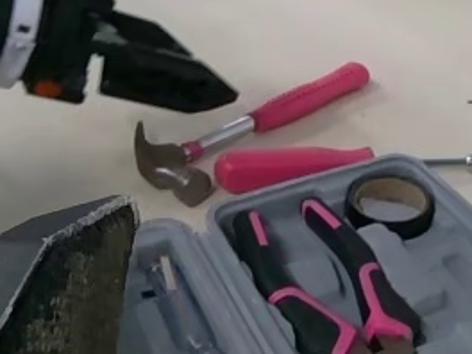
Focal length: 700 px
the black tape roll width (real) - 43 millimeters
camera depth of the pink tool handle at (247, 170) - 366 millimeters
